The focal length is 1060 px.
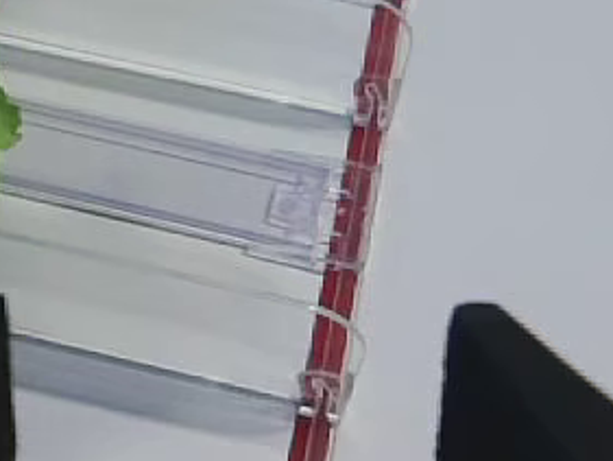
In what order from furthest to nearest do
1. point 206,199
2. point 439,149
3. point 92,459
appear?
point 439,149
point 206,199
point 92,459

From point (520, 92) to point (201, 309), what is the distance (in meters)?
0.143

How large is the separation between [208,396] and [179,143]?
88mm

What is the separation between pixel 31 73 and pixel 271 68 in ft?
0.272

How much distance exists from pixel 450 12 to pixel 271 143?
0.309 ft

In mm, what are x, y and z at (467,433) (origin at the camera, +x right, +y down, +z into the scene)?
(18, 23, 124)

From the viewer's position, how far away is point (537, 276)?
1.116 ft

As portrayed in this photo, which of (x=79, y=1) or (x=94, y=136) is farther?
(x=79, y=1)

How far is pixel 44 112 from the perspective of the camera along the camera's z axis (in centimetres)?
34.7

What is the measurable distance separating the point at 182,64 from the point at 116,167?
49 mm

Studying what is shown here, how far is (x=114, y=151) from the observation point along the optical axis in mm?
342

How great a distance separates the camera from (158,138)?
34.7 centimetres

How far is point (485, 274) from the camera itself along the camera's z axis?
1.109ft

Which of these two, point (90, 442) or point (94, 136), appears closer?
point (90, 442)

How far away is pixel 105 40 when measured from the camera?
1.202 feet

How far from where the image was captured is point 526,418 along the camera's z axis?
103 millimetres

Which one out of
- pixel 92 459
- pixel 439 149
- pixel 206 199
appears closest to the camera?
pixel 92 459

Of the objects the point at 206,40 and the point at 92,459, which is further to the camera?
the point at 206,40

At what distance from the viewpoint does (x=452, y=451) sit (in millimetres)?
131

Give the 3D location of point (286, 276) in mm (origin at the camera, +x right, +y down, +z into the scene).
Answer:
(-6, 14, 327)

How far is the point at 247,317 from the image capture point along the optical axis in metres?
0.318

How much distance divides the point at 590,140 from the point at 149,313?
0.164 m

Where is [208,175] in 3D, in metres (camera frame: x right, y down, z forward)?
(-0.032, -0.018, 0.342)
